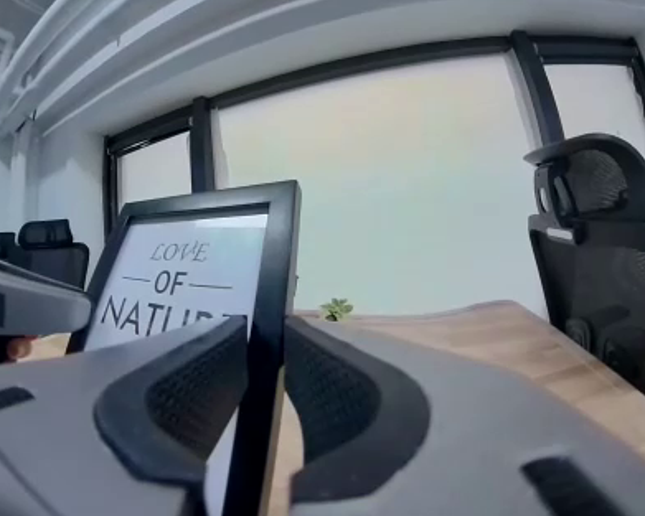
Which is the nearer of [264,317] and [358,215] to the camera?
[264,317]

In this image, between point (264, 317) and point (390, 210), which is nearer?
point (264, 317)

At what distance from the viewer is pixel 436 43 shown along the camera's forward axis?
2.740 ft

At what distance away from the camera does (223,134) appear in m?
1.152

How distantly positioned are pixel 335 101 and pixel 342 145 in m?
0.225

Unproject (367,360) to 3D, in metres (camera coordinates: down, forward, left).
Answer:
(0.033, 0.082, -0.015)

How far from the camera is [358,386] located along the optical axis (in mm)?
77

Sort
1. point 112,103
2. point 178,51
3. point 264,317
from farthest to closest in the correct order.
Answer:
point 112,103 > point 178,51 > point 264,317

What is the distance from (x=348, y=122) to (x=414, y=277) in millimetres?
750

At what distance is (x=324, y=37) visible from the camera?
28.99 inches

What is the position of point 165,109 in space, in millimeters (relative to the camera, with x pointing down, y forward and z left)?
(-848, 1081, 906)

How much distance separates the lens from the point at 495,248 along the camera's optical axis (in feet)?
3.340

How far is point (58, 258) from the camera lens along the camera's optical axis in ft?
3.125

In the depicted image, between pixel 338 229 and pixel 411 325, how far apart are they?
1.804 feet

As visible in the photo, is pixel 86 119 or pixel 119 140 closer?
pixel 86 119

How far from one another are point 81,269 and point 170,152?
89.4 centimetres

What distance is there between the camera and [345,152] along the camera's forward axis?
106.3cm

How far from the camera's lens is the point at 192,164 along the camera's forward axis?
112.0 centimetres

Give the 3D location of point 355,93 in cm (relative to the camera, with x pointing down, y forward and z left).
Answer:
(-74.8, 99.9, -18.5)

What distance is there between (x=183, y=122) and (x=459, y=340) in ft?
5.110

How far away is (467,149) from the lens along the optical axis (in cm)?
96.4

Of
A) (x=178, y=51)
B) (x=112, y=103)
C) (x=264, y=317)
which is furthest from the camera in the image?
(x=112, y=103)

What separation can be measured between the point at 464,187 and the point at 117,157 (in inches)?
83.71
